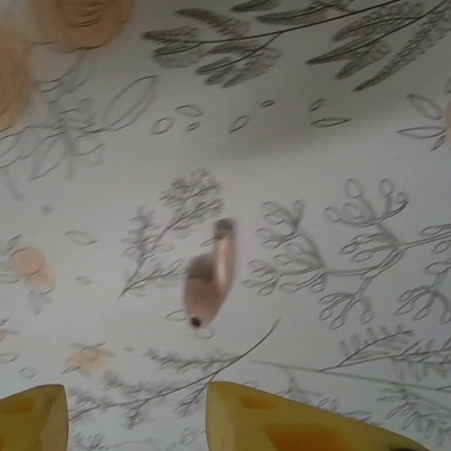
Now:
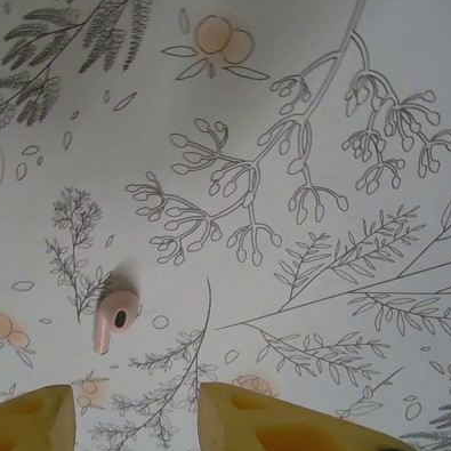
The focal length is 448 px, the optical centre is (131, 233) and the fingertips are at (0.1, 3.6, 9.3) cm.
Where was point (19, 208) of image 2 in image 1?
[133, 162]
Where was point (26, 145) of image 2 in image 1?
[188, 102]
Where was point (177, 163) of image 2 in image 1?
[333, 209]
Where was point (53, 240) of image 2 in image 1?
[148, 211]
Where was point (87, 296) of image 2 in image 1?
[146, 279]
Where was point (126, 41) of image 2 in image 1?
[381, 62]
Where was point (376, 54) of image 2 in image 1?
out of view
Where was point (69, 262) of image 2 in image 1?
[150, 240]
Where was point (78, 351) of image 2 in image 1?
[100, 321]
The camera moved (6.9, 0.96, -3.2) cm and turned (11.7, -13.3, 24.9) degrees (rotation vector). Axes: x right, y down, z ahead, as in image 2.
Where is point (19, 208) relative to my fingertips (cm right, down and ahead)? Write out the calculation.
In image 1: (133, 162)
Lens distortion: small
Corrected for the turn = (133, 162) rotated by (-11.7, 13.3, -24.9) degrees = (224, 234)
Shift in x = 224 - 19 = 205 px
Pixels from centre = 224 - 131 = 93 px
Depth = (focal length · move right - pixels from centre · move ahead) / shift = (448 · 6.9 - 93 · (-3.2)) / 205 = (3091.2 - (-297.6)) / 205 = 3388.8 / 205 = 16.5 cm
Right of the camera = (x - centre x) · depth / focal length = (19 - 131) · 16.5 / 448 = -4.1 cm
Down from the camera = (y - centre y) · depth / focal length = (208 - 233) · 16.5 / 448 = -0.9 cm
Offset = (right, down, depth) - fingertips = (-4.1, -0.9, 16.5) - (0.1, 3.6, 9.3) = (-4.2, -4.5, 7.2) cm
Between the fingers? no
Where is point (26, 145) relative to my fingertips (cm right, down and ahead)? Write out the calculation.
In image 1: (188, 102)
Lens distortion: small
Corrected for the turn = (188, 102) rotated by (-11.7, 13.3, -24.9) degrees = (248, 157)
Shift in x = 248 - 26 = 222 px
Pixels from centre = 248 - 131 = 117 px
Depth = (focal length · move right - pixels from centre · move ahead) / shift = (448 · 6.9 - 117 · (-3.2)) / 222 = (3091.2 - (-374.4)) / 222 = 3465.6 / 222 = 15.6 cm
Right of the camera = (x - centre x) · depth / focal length = (26 - 131) · 15.6 / 448 = -3.7 cm
Down from the camera = (y - centre y) · depth / focal length = (145 - 233) · 15.6 / 448 = -3.1 cm
Offset = (right, down, depth) - fingertips = (-3.7, -3.1, 15.6) - (0.1, 3.6, 9.3) = (-3.8, -6.7, 6.3) cm
Between the fingers? no
